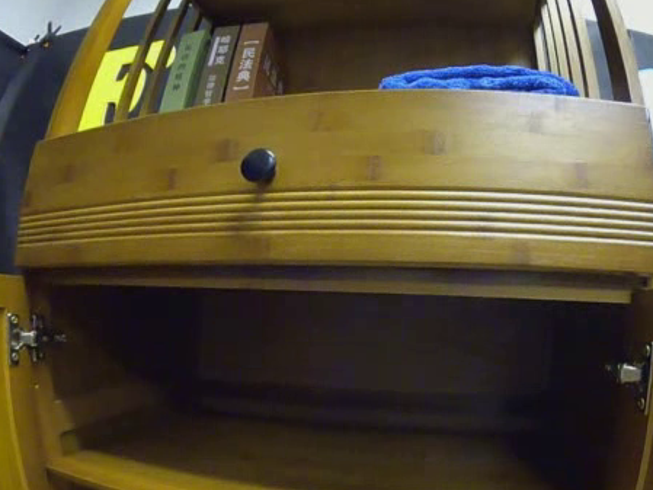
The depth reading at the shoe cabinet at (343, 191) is 12.1 cm.
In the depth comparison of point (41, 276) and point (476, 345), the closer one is point (41, 276).
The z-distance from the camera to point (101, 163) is 14.7 cm.
